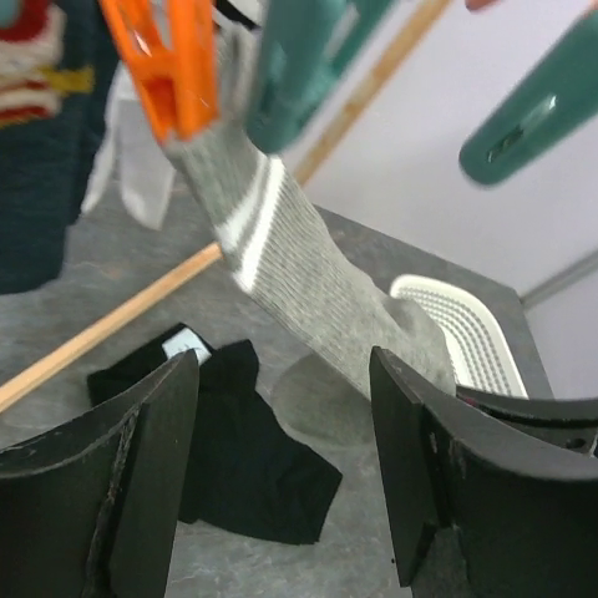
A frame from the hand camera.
**If the gripper always grabs whichever remaining object is closest to the camera, would it grab the orange peg at (163, 64) later than the grey sock at (307, 275)?**
No.

**Sliding the grey sock at (307, 275) straight sideways in the image until it meets the orange peg at (163, 64), which direction would it travel: right or left?**
Left.

**If this photo were rotated 90 degrees counterclockwise, would the orange peg at (163, 64) be above or below the navy sock at (9, 150)?**
Above.

**Cutting the photo along a vertical line between the navy sock at (9, 150) and the grey sock at (307, 275), which half, right or left, would the grey sock at (307, 275) end up in?**
Right.

**Suppose a sound pulse were emitted from the camera. Which would it hit later, the orange peg at (163, 64) or the navy sock at (9, 150)?**
The navy sock.

